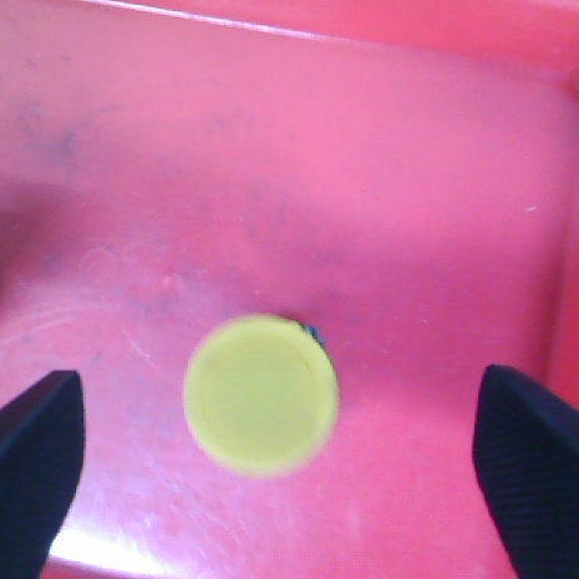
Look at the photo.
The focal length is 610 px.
Straight-line range from the fingertips to the yellow button located at x=262, y=386: 1.3 inches.
